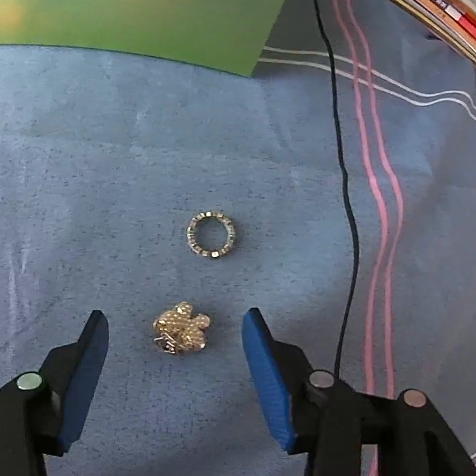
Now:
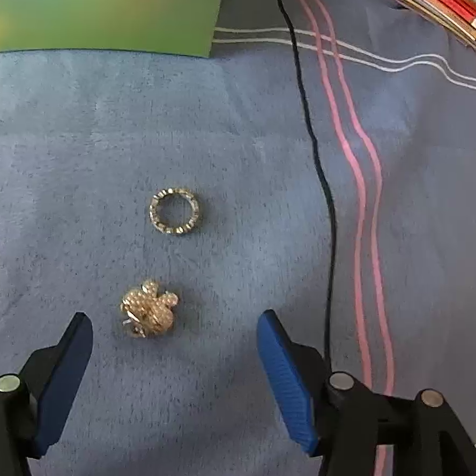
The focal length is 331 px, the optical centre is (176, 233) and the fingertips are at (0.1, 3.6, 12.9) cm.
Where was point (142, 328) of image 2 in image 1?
[173, 347]
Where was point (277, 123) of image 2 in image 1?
[313, 153]
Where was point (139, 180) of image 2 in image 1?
[178, 200]
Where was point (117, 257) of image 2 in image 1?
[152, 275]
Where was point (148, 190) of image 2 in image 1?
[186, 211]
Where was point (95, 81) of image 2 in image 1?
[137, 90]
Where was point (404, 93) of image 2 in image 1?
[430, 130]
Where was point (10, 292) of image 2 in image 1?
[40, 302]
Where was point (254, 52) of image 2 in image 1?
[295, 75]
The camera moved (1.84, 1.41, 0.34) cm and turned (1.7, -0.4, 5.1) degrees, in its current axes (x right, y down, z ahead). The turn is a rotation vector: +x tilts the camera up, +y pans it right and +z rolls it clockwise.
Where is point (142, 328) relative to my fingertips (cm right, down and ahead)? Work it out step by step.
Same point in image 1: (173, 347)
Lens distortion: small
Corrected for the turn = (173, 347) rotated by (-1.7, 0.4, -5.1) degrees = (186, 358)
Shift in x = 186 - 142 = 44 px
Pixels from centre = 186 - 176 = 10 px
Depth = (focal length * move right - pixels from centre * move ahead) / shift = (331 * 1.84 - 10 * 0.34) / 44 = (609.04 - 3.4) / 44 = 605.64 / 44 = 13.8 cm
Right of the camera ~ -1.5 cm
Down from the camera ~ 4.1 cm
From the fingertips = (right, down, depth) - fingertips = (-1.5, 4.1, 13.8) - (0.1, 3.6, 12.9) = (-1.6, 0.5, 0.9) cm
Would the fingertips close on that exact spot? maybe
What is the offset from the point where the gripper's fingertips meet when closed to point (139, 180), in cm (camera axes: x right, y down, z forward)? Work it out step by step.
Same point in image 1: (178, 200)
Lens distortion: small
Corrected for the turn = (178, 200) rotated by (-1.7, 0.4, -5.1) degrees = (178, 210)
Shift in x = 178 - 139 = 39 px
Pixels from centre = 178 - 176 = 2 px
Depth = (focal length * move right - pixels from centre * move ahead) / shift = (331 * 1.84 - 2 * 0.34) / 39 = (609.04 - 0.68) / 39 = 608.36 / 39 = 15.6 cm
Right of the camera = (x - centre x) * depth / focal length = (139 - 176) * 15.6 / 331 = -1.7 cm
Down from the camera = (y - centre y) * depth / focal length = (180 - 233) * 15.6 / 331 = -2.5 cm
From the fingertips = (right, down, depth) - fingertips = (-1.7, -2.5, 15.6) - (0.1, 3.6, 12.9) = (-1.8, -6.1, 2.7) cm
Would the fingertips close on that exact spot? no
